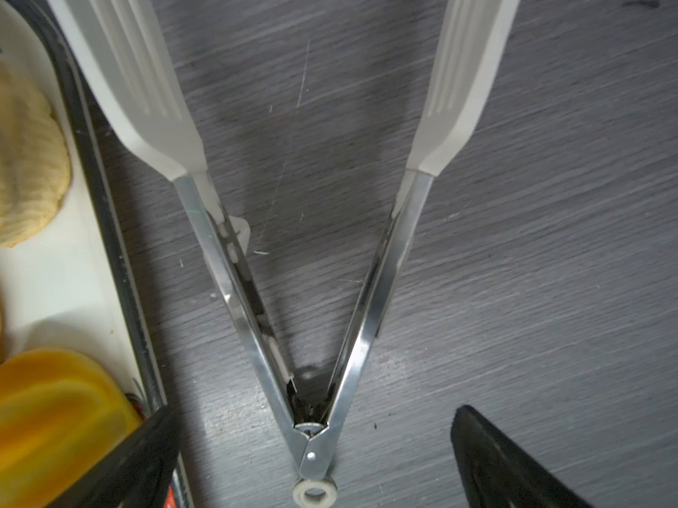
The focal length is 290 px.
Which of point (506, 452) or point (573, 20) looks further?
point (573, 20)

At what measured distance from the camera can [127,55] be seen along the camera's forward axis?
0.084 meters

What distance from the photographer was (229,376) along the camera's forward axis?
147 mm

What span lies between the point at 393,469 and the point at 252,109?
7.73 inches

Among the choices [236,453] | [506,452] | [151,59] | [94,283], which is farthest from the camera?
[236,453]

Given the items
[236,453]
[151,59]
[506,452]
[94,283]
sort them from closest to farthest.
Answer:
1. [506,452]
2. [151,59]
3. [94,283]
4. [236,453]

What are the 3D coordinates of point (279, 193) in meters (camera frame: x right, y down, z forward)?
(-0.030, -0.028, 0.139)

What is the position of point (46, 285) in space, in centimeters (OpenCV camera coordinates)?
(-14.3, 1.4, 12.8)

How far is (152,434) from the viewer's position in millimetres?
73

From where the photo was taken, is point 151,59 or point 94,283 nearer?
point 151,59

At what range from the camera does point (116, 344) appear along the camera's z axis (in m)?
0.135

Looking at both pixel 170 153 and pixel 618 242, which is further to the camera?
pixel 618 242

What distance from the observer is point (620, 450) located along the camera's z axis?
0.587 feet

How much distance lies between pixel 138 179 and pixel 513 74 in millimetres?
187

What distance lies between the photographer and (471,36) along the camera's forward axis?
8.9cm

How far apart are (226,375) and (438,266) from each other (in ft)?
0.406

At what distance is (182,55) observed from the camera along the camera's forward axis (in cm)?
12.7

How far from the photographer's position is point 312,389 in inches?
6.03

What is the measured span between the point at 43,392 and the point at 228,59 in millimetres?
159

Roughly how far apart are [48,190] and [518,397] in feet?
0.827

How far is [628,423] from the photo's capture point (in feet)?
0.581

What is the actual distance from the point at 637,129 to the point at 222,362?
0.782ft

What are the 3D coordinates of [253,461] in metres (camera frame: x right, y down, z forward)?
(-0.048, 0.108, 0.154)
